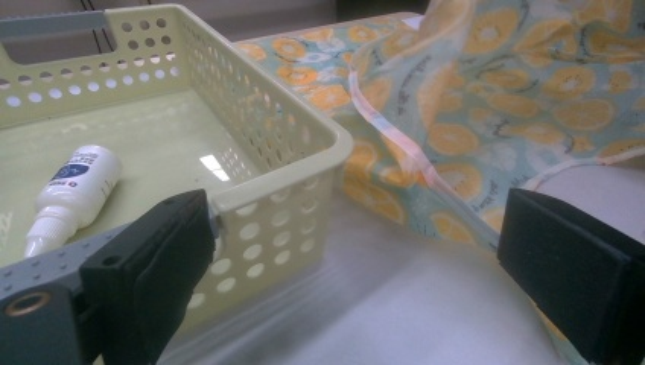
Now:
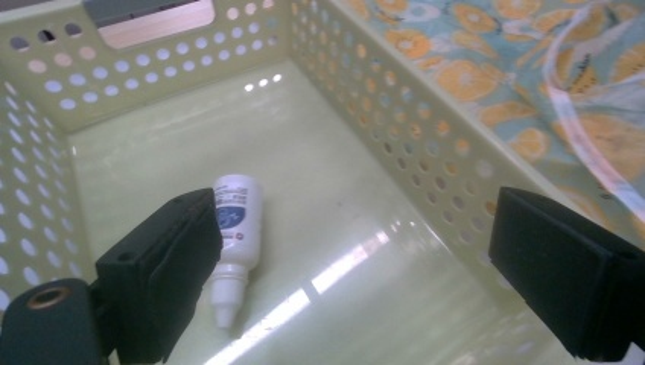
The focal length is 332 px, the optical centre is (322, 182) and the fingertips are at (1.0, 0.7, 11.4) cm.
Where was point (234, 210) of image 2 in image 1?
[76, 167]
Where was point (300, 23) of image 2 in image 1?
[195, 57]
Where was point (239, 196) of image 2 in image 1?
[87, 158]
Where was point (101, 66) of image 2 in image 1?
[3, 78]
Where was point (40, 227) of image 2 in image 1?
out of view
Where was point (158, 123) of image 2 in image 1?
[59, 130]
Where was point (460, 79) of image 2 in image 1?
[327, 98]
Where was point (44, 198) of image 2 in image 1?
out of view
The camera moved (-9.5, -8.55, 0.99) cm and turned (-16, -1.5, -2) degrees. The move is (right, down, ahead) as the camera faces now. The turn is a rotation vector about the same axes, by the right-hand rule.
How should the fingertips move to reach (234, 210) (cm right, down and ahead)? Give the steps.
Same point in image 1: (76, 167)
Lens distortion: small
Without the rotation = (76, 167) rotated by (16, 1.5, 2) degrees = (78, 63)
Parallax in x = 78 − 234 = -156 px
Pixels from centre = 78 − 322 = -244 px
Depth = (focal length × move right − pixels from centre × move ahead) / parallax = (332 × (-9.5) − (-244) × 0.99) / (-156) = (-3154 − (-241.56)) / (-156) = -2912.44 / (-156) = 18.7 cm
Right of the camera = (x − centre x) × depth / focal length = (234 − 322) × 18.7 / 332 = -5.0 cm
Down from the camera = (y − centre y) × depth / focal length = (210 − 182) × 18.7 / 332 = 1.6 cm
Offset = (right, down, depth) − fingertips = (-5.0, 1.6, 18.7) − (1.0, 0.7, 11.4) = (-6.0, 0.9, 7.3) cm
Between the fingers? no
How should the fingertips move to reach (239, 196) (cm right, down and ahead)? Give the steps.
Same point in image 1: (87, 158)
Lens distortion: small
Without the rotation = (87, 158) rotated by (16, 1.5, 2) degrees = (88, 53)
Parallax in x = 88 − 239 = -151 px
Pixels from centre = 88 − 322 = -234 px
Depth = (focal length × move right − pixels from centre × move ahead) / parallax = (332 × (-9.5) − (-234) × 0.99) / (-151) = (-3154 − (-231.66)) / (-151) = -2922.34 / (-151) = 19.4 cm
Right of the camera = (x − centre x) × depth / focal length = (239 − 322) × 19.4 / 332 = -4.8 cm
Down from the camera = (y − centre y) × depth / focal length = (196 − 182) × 19.4 / 332 = 0.8 cm
Offset = (right, down, depth) − fingertips = (-4.8, 0.8, 19.4) − (1.0, 0.7, 11.4) = (-5.8, 0.1, 8.0) cm
Between the fingers? no
